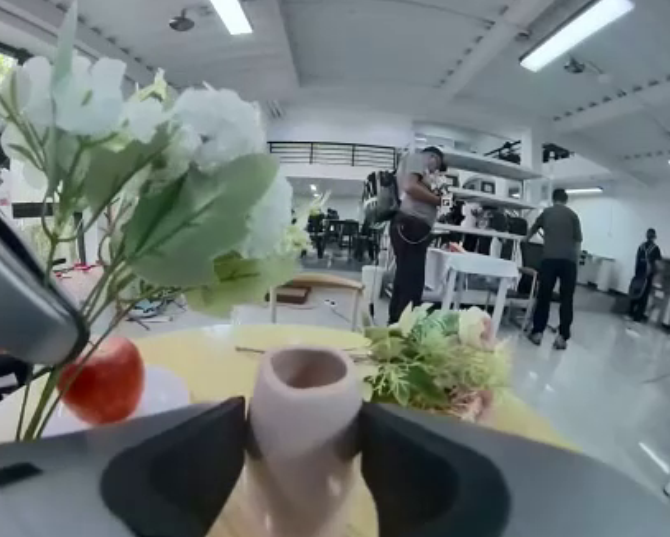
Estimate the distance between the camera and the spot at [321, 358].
About 10.1 cm.
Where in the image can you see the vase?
[307, 442]
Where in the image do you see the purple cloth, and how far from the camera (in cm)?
This photo doesn't show any purple cloth.
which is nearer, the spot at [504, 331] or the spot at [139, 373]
Looks like the spot at [139, 373].
